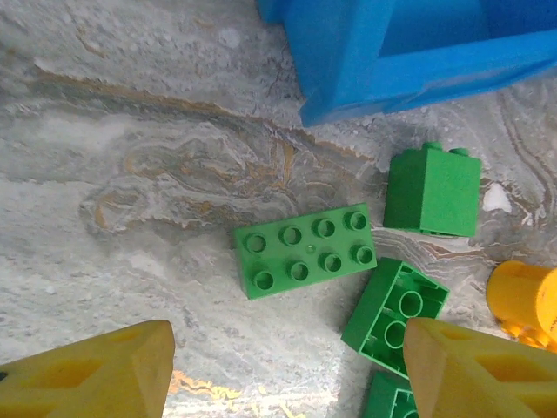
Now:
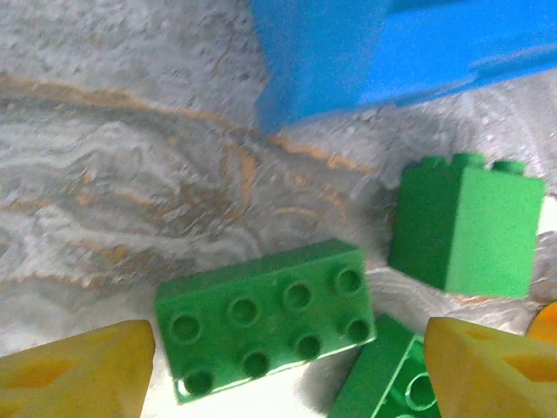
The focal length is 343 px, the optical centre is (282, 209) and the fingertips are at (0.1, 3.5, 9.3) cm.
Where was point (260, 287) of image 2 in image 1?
[302, 222]
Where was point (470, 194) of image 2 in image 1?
[433, 165]
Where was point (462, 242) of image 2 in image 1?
[429, 196]
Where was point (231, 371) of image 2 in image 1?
[285, 276]
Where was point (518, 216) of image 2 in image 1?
[465, 181]
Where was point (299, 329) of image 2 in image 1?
[328, 251]
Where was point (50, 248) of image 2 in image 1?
[163, 200]
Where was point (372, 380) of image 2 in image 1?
[374, 297]
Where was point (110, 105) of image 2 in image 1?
[205, 111]
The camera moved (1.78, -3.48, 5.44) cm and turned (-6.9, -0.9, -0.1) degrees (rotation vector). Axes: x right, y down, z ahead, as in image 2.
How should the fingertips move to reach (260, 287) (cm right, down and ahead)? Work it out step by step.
Match in image 1: (302, 222)
Lens distortion: small
Without the rotation = (302, 222) rotated by (6.9, 0.9, 0.1) degrees = (307, 181)
Disparity in y = 181 − 287 = -106 px
Pixels from centre = 181 − 209 = -28 px
Depth = (focal length × move down − pixels from centre × move ahead) ÷ disparity = (343 × (-3.48) − (-28) × 5.44) ÷ (-106) = (-1193.64 − (-152.32)) ÷ (-106) = -1041.32 ÷ (-106) = 9.8 cm
Right of the camera = (x − centre x) × depth ÷ focal length = (260 − 282) × 9.8 ÷ 343 = -0.6 cm
Down from the camera = (y − centre y) × depth ÷ focal length = (287 − 209) × 9.8 ÷ 343 = 2.2 cm
From the fingertips = (right, down, depth) − fingertips = (-0.6, 2.2, 9.8) − (0.1, 3.5, 9.3) = (-0.7, -1.3, 0.5) cm
Between the fingers? maybe
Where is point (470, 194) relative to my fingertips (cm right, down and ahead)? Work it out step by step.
Match in image 1: (433, 165)
Lens distortion: small
Without the rotation = (433, 165) rotated by (6.9, 0.9, 0.1) degrees = (443, 122)
Disparity in y = 122 − 194 = -72 px
Pixels from centre = 122 − 209 = -87 px
Depth = (focal length × move down − pixels from centre × move ahead) ÷ disparity = (343 × (-3.48) − (-87) × 5.44) ÷ (-72) = (-1193.64 − (-473.28)) ÷ (-72) = -720.36 ÷ (-72) = 10.0 cm
Right of the camera = (x − centre x) × depth ÷ focal length = (470 − 282) × 10.0 ÷ 343 = 5.5 cm
Down from the camera = (y − centre y) × depth ÷ focal length = (194 − 209) × 10.0 ÷ 343 = -0.4 cm
From the fingertips = (right, down, depth) − fingertips = (5.5, -0.4, 10.0) − (0.1, 3.5, 9.3) = (5.4, -3.9, 0.7) cm
Between the fingers? no
